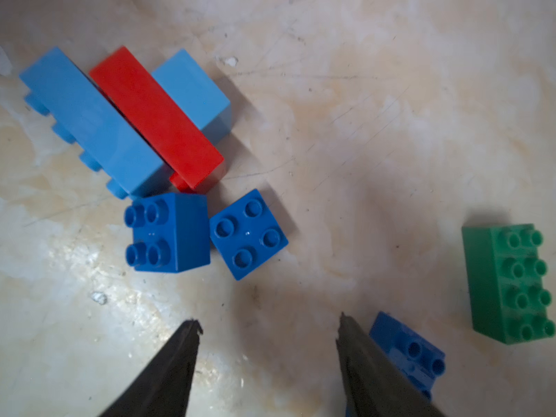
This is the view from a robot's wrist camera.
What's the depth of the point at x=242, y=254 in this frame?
114 millimetres
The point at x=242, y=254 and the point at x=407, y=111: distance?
144 millimetres
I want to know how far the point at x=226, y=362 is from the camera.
128 millimetres
